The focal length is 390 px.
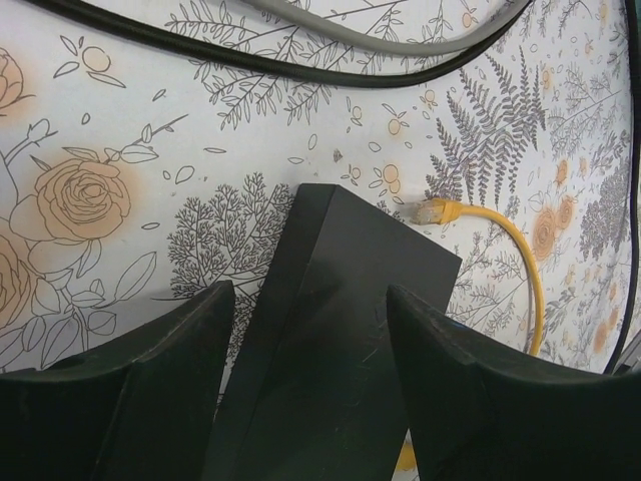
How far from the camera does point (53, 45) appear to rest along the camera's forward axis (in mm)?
115

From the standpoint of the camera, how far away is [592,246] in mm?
395

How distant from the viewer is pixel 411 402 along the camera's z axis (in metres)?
0.11

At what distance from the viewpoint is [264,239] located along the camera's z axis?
0.547 feet

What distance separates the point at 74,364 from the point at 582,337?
19.04 inches

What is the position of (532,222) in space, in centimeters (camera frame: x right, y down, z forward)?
(17.5, -1.7, 31.0)

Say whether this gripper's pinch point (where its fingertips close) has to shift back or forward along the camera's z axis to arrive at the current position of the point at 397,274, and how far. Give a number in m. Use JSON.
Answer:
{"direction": "forward", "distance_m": 0.033}

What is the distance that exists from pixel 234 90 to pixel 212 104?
1.1 cm

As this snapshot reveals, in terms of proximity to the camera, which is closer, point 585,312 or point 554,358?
point 554,358

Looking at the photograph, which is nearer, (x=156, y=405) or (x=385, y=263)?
(x=156, y=405)

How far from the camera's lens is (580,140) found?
0.34m

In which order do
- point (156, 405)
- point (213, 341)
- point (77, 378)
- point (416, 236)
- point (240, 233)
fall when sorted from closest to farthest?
point (77, 378) → point (156, 405) → point (213, 341) → point (240, 233) → point (416, 236)

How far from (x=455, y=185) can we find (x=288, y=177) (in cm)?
12.2

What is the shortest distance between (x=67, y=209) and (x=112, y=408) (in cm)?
8.5

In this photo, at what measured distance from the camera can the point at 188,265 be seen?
149mm

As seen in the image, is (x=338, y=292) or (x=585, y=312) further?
(x=585, y=312)

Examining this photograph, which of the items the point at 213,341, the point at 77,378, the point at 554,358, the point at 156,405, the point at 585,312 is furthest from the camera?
the point at 585,312

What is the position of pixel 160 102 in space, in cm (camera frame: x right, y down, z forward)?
(-5.3, -4.9, 13.5)

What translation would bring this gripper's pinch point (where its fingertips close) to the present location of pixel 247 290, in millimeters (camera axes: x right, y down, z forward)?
(-26, 1, 16)

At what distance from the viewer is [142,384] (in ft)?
0.23

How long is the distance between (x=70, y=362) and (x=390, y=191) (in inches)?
6.59

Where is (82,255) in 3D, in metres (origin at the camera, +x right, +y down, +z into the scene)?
(-0.075, 0.004, 0.127)

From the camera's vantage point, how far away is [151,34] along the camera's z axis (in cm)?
12.7

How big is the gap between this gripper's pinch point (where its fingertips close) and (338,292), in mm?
17

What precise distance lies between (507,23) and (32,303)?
285mm

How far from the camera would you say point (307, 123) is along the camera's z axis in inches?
6.77

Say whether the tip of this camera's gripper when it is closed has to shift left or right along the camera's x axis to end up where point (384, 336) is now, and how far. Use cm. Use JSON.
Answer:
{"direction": "right", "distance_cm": 3.5}
